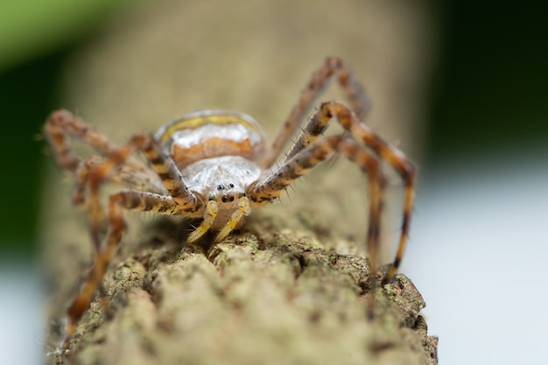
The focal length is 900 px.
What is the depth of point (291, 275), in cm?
4.7
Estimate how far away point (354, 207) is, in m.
0.06
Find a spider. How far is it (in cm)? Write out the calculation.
Location: (223, 170)
Edge pixels: (73, 196), (396, 149)
Size in pixels = sqrt((396 - 73)**2 + (196 - 149)**2) = 326 px
Real size ~ 2.0 cm
Depth = focal length * real size / size in pixels = 900 * 2.0 / 326 = 5.5 cm
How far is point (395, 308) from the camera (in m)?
0.05
